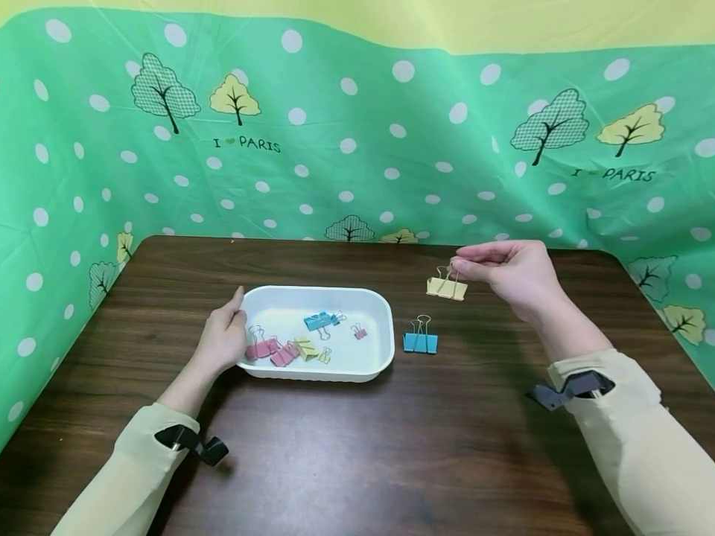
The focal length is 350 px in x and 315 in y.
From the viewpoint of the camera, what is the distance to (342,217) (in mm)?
690

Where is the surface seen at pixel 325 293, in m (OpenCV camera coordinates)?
(-0.056, 0.050, 0.602)

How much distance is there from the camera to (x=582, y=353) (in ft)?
1.264

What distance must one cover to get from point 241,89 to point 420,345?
509mm

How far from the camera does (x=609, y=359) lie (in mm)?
367

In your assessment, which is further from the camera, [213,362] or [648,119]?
[648,119]

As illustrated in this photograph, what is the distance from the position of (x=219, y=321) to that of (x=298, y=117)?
0.355m

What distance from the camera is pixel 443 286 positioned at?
49.9 cm

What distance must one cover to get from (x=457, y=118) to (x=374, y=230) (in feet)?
0.978

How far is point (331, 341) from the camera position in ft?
1.891

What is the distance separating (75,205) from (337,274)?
0.453m

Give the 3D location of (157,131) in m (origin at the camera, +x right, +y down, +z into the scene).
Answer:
(-0.329, -0.251, 0.541)

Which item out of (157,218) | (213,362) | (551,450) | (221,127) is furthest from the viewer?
(157,218)

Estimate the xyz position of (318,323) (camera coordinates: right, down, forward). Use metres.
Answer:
(-0.067, 0.107, 0.594)

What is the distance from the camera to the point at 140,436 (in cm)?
35.7

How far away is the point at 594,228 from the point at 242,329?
0.667 metres

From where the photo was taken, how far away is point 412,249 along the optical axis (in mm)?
775

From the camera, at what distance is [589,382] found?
0.359m

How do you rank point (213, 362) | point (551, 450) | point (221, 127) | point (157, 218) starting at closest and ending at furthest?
point (213, 362), point (551, 450), point (221, 127), point (157, 218)

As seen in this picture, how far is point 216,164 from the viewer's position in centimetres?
59.2

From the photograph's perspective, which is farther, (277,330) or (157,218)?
(157,218)

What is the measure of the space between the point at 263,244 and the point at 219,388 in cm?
35.1
